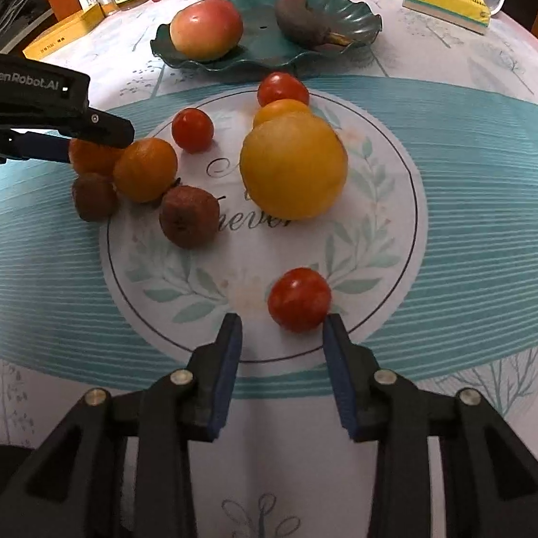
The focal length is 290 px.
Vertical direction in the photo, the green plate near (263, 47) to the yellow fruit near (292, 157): down.
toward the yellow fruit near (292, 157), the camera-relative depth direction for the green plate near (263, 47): closer
